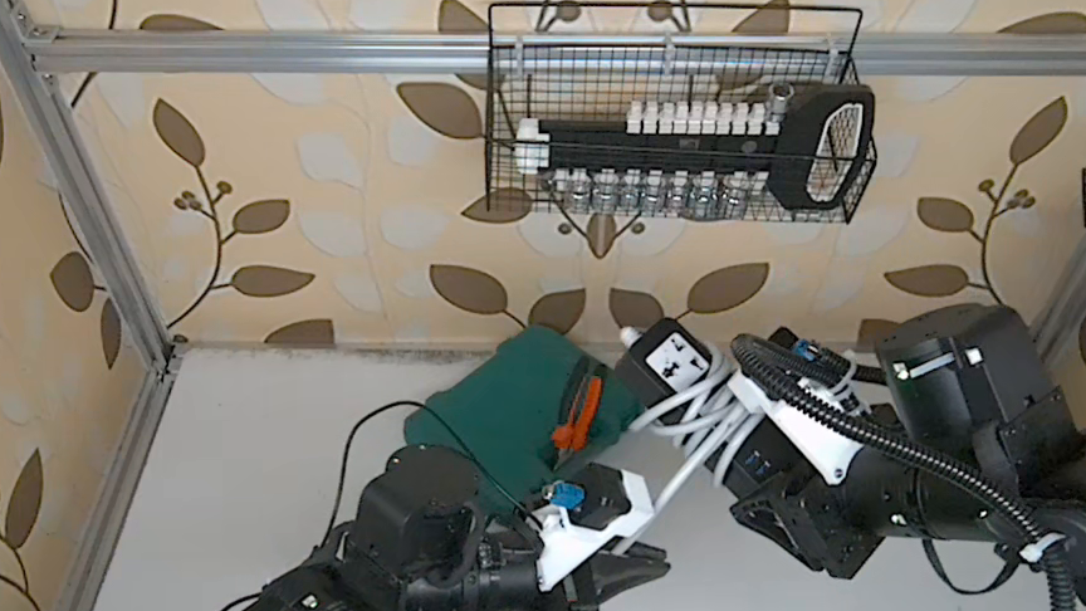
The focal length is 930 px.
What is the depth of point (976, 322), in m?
0.448
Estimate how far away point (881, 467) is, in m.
0.526
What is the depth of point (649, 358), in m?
0.624
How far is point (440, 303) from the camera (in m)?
1.213
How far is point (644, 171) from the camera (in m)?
0.873
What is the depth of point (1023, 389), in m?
0.450
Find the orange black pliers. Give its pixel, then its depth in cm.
(570, 440), 106.9 cm
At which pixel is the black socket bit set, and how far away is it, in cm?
(806, 147), 85.5 cm
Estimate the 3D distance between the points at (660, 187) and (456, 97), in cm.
25.8
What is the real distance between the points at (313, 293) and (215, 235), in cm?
13.7
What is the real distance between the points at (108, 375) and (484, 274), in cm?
49.2
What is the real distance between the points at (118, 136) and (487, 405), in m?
0.510
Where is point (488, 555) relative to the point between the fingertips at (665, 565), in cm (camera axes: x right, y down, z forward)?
-12.2, -1.5, -6.6
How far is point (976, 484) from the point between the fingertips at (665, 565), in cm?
27.1
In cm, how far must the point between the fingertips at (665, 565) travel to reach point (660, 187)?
40.8
